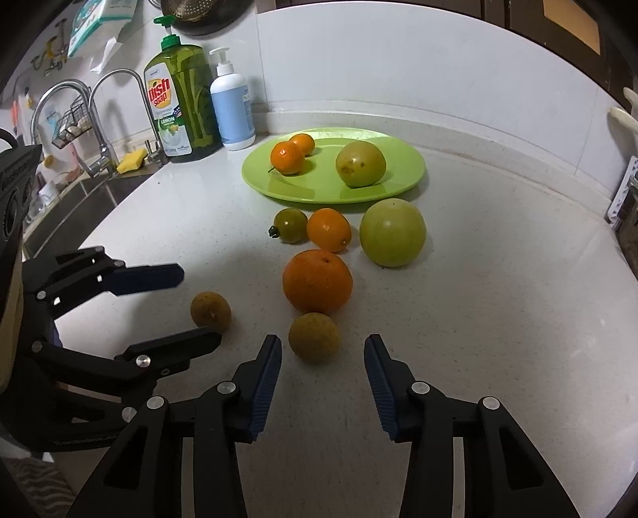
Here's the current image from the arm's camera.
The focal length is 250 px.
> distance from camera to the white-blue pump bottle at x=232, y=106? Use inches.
12.5 in
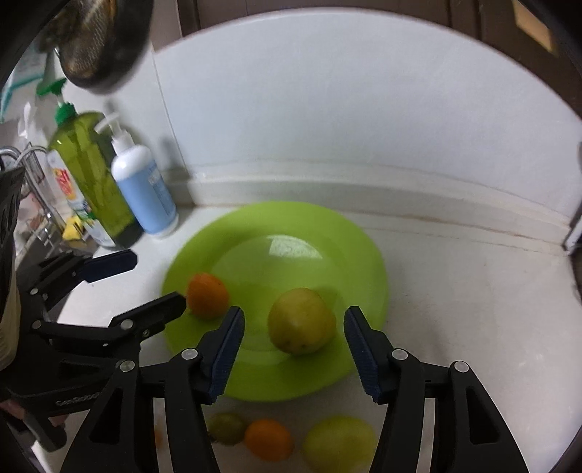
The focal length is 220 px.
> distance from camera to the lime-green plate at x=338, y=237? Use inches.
9.3 in
